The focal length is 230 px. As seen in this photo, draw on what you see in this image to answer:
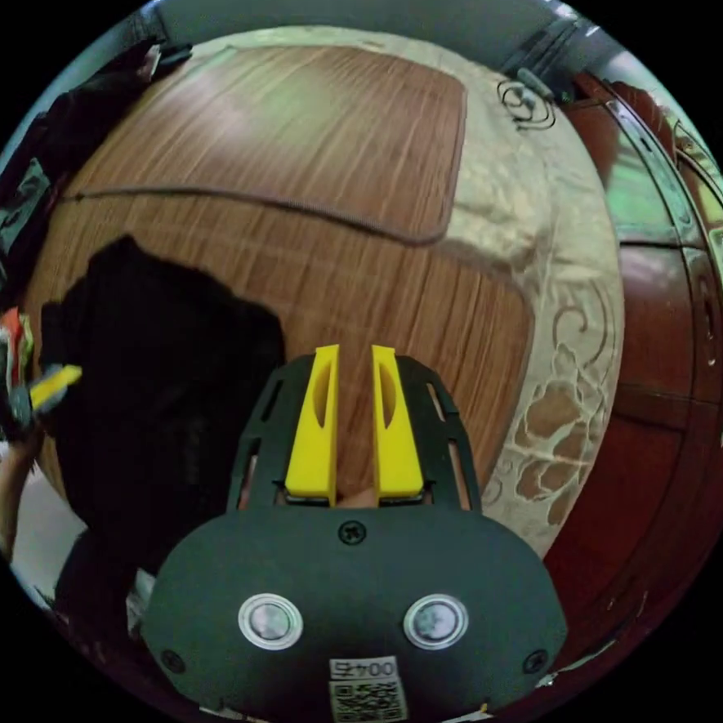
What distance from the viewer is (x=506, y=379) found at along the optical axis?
25.6cm

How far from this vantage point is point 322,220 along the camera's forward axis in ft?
0.748

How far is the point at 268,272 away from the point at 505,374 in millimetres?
309

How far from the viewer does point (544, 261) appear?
25.2 centimetres

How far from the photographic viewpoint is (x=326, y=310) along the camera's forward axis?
23.2 cm

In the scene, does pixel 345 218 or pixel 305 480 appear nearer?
pixel 305 480

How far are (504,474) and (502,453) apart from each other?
3.1cm

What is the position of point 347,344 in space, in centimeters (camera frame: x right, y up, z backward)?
(-1.5, 1.8, -23.6)

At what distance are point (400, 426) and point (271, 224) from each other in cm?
25.9

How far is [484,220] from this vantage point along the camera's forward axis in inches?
9.84

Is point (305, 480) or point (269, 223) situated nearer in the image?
point (305, 480)

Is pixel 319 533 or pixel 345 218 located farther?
pixel 345 218

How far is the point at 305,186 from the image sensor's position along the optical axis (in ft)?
0.729

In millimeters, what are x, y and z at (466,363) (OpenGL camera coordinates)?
(123, -3, -250)

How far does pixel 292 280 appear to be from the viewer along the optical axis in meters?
0.227

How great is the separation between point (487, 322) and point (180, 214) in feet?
1.399

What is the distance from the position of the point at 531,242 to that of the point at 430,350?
0.238 meters

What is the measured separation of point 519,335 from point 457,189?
0.714 feet

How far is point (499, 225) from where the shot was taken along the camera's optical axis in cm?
25.1

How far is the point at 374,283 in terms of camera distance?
0.777 feet

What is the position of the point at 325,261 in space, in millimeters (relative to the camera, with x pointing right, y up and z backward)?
(-39, 108, -230)
